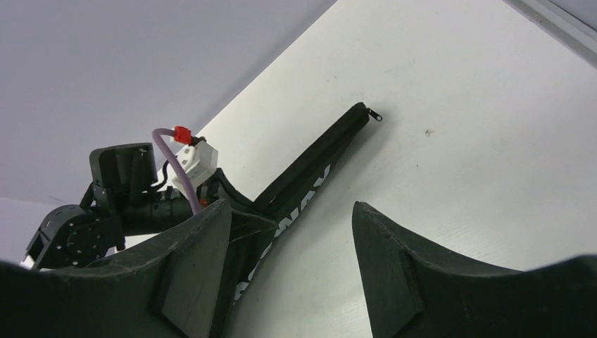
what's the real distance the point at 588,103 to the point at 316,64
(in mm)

Roughly 424 mm in a straight line.

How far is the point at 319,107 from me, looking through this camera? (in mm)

Looks like 579 mm.

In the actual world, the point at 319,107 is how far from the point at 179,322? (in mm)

I'd say 525 mm.

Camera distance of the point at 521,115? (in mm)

Estimated at 369 mm.

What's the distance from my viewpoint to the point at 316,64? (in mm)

Depth: 619 mm.

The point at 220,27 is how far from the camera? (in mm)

Somewhere near 629 mm.

